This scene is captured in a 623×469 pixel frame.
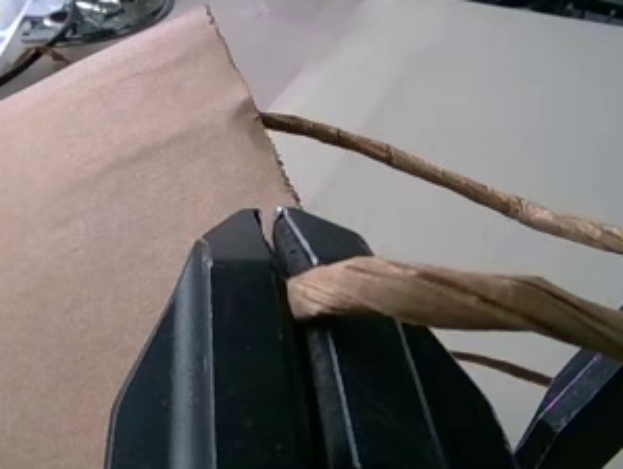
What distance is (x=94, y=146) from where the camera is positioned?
157 millimetres

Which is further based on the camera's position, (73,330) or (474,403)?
(73,330)

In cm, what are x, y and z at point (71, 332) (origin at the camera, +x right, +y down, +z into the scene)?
(-3.7, 1.5, 12.4)

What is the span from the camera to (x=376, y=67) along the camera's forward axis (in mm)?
557

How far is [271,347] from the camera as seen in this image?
66 mm

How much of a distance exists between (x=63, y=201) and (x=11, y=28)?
38.7 centimetres

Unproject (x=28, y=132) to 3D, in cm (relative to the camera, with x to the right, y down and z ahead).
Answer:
(-6.2, -2.2, 17.3)

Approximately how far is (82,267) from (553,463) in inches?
4.60

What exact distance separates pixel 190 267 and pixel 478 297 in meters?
0.03

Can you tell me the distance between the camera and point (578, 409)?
185mm

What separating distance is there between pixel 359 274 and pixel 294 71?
0.48m

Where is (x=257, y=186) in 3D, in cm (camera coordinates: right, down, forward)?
(-0.9, -0.8, 13.2)

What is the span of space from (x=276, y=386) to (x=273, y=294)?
0.01 m

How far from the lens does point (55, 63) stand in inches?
20.42

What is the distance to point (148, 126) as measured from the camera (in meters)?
0.15

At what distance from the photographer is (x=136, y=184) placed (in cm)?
14.2

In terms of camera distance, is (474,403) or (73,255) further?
(73,255)

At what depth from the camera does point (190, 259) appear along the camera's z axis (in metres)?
0.08

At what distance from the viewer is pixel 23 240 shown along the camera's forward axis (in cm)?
14.4
